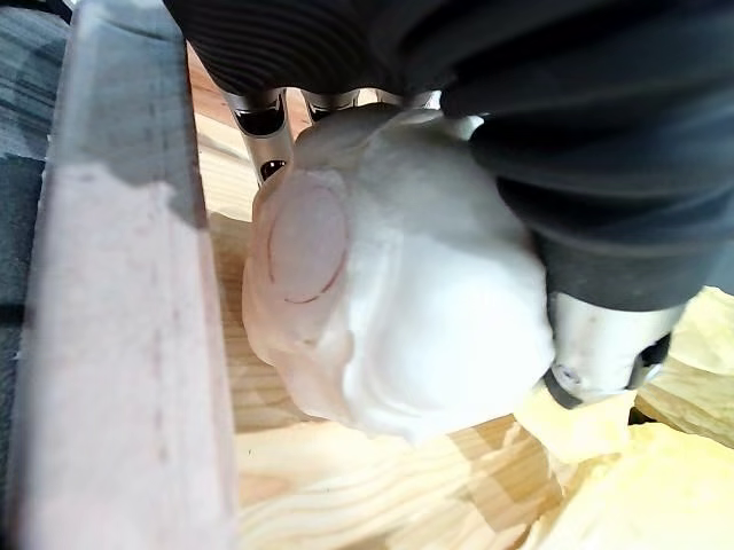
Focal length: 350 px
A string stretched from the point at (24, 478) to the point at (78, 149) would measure 3 inches.
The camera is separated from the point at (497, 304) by 3 inches.
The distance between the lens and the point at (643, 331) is 3 inches.
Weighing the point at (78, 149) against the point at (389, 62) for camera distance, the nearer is the point at (389, 62).
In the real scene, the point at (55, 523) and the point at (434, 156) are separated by 4 inches, point to point.
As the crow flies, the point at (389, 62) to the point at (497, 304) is 2 inches.
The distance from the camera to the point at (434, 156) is 3 inches.
